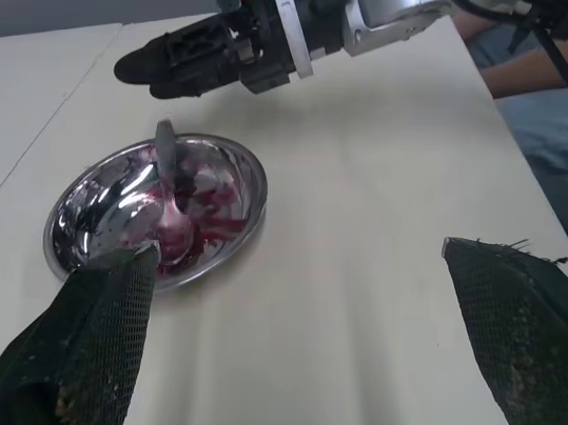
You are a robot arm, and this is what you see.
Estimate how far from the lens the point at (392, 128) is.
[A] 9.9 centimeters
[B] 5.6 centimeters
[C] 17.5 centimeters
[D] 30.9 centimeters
D
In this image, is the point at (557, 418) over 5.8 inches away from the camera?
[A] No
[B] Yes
A
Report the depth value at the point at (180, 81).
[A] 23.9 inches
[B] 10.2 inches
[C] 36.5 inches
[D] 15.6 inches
B
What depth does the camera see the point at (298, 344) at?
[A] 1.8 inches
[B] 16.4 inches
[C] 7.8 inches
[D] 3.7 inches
C
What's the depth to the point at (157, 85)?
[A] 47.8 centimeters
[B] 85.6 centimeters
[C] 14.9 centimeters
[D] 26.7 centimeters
D
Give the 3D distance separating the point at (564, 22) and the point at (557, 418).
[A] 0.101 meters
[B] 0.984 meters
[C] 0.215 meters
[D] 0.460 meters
C
